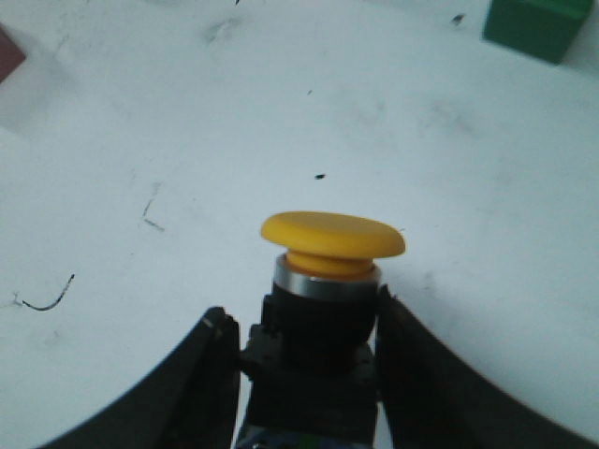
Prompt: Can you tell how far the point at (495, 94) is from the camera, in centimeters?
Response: 26.6 centimeters

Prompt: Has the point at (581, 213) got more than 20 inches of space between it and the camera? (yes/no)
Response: no

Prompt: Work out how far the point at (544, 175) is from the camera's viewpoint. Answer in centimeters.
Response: 25.2 centimeters

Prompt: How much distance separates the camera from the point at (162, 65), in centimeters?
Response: 32.0 centimeters

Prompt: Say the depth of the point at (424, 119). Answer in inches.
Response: 10.7 inches

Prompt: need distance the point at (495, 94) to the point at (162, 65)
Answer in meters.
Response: 0.216 meters

